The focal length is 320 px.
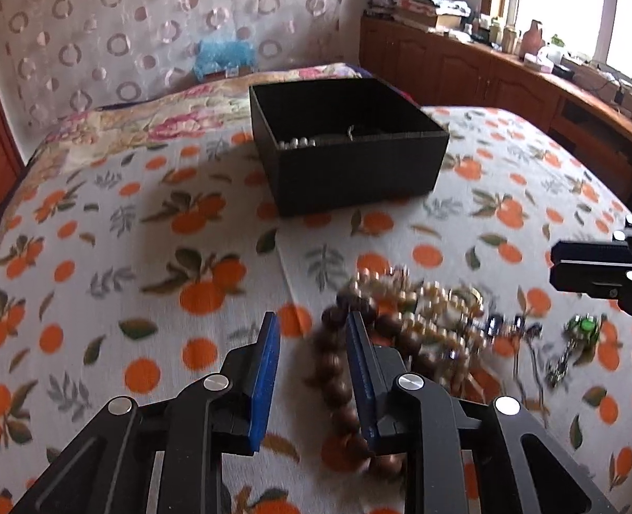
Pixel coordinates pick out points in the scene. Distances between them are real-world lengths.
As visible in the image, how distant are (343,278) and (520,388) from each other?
0.125 m

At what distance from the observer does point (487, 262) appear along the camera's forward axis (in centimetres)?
20.1

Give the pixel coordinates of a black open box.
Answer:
(348, 142)

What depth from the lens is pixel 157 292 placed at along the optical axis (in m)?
0.177

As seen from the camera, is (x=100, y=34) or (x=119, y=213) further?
(x=100, y=34)

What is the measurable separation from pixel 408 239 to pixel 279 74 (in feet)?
4.336

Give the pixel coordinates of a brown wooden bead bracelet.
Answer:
[341, 372]

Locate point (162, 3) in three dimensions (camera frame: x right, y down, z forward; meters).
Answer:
(-0.878, -1.431, 1.244)

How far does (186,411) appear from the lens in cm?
6.7

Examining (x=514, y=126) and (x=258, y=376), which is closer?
(x=258, y=376)

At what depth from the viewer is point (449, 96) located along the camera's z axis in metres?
1.431

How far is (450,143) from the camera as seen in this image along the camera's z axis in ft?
1.015

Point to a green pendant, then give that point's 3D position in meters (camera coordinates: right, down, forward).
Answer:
(583, 328), at (0.186, 0.052, 0.161)

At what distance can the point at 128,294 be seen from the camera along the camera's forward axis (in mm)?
175

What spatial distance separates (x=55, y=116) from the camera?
4.449 feet

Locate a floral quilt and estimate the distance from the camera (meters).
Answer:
(168, 121), 0.988 meters

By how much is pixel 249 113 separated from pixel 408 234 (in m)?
0.961

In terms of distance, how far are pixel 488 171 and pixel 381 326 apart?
22.0cm

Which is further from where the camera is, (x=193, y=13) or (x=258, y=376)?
(x=193, y=13)

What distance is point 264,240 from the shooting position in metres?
0.208

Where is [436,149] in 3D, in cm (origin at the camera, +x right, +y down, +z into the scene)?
(8.8, -7.7, 21.2)

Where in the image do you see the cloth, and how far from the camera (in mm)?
(147, 263), 192 mm
